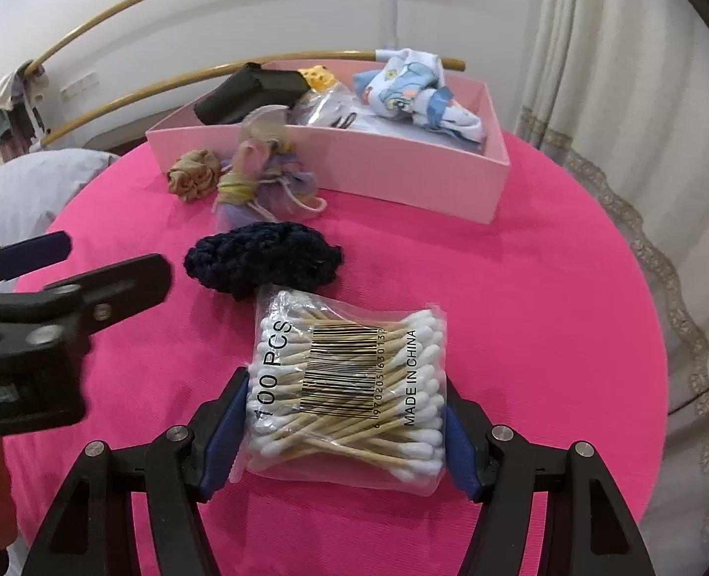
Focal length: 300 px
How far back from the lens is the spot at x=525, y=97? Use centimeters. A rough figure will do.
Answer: 109 centimeters.
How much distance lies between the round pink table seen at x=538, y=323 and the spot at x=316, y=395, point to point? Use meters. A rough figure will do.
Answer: 0.12 meters.
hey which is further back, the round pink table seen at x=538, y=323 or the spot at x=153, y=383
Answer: The round pink table seen at x=538, y=323.
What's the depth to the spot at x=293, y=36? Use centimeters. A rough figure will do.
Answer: 98 centimeters.
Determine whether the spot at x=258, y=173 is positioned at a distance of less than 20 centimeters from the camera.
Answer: Yes.
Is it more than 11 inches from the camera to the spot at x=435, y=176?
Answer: No.
